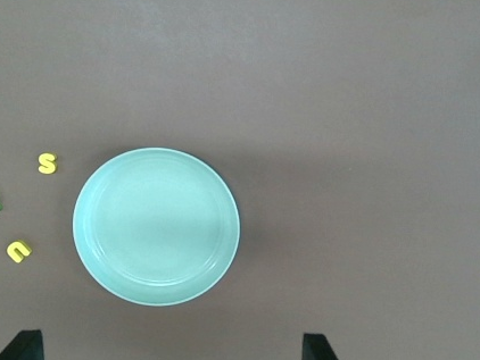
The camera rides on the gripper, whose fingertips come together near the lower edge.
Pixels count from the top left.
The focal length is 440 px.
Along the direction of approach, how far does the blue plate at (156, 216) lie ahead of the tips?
37.8 centimetres
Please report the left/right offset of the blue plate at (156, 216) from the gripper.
4.7 centimetres left
